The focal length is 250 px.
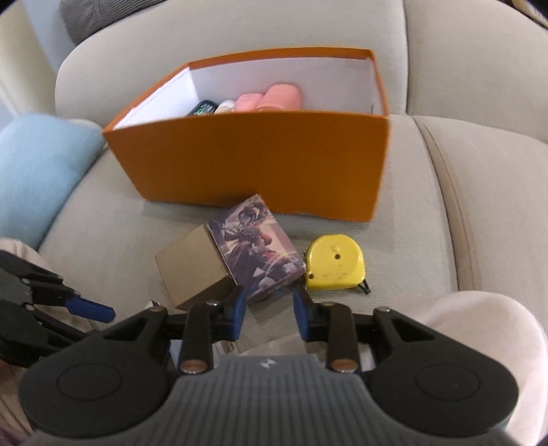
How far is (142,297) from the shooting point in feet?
0.87

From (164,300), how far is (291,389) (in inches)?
9.77

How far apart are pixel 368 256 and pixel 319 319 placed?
16.9 centimetres

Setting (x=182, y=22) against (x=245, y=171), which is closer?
(x=245, y=171)

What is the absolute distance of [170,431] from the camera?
3.5 cm

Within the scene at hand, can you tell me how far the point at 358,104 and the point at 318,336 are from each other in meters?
0.35

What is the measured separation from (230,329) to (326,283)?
0.451 feet

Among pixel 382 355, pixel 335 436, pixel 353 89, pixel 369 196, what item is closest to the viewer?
pixel 335 436

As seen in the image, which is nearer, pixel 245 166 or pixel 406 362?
pixel 406 362

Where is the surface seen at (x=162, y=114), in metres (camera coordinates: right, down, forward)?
(-0.150, -0.174, 0.324)

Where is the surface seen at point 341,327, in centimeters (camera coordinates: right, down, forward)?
(2.5, 3.1, 7.8)

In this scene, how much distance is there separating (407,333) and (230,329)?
6.5 centimetres

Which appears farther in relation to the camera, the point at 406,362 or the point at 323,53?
the point at 323,53

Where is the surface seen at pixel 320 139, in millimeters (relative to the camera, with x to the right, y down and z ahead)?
(42, -73, 187)

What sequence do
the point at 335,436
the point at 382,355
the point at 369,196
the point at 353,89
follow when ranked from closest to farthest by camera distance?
the point at 335,436, the point at 382,355, the point at 369,196, the point at 353,89

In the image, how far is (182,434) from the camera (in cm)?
3.5

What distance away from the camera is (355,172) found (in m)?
0.20

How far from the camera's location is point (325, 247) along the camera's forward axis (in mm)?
227

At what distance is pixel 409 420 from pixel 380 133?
6.92 inches

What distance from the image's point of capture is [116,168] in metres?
0.39

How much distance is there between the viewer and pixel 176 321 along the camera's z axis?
0.09 metres

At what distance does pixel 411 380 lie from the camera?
0.05 metres

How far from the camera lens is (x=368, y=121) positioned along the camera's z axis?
0.16 meters
